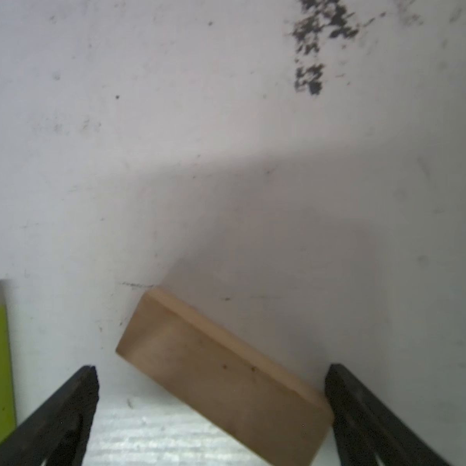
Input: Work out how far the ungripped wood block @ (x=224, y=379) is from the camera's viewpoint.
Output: 3.6 inches
